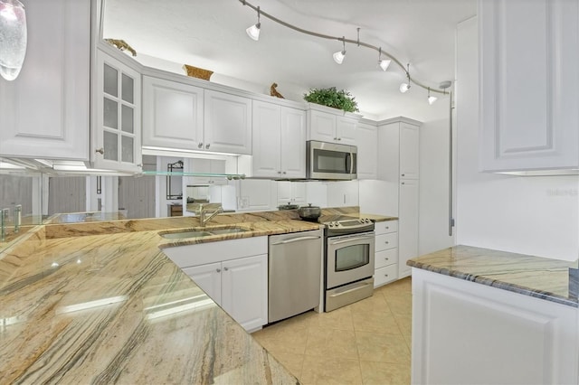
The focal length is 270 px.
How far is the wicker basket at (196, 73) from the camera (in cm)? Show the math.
Opposite edges: (183, 68), (212, 75)
Physical size ≈ 26.8 cm
Size in pixels = √((212 - 183)² + (75 - 68)²) = 30 px
Distance = focal length × physical size / size in pixels = 270 × 26.8 / 30 = 241.2 cm
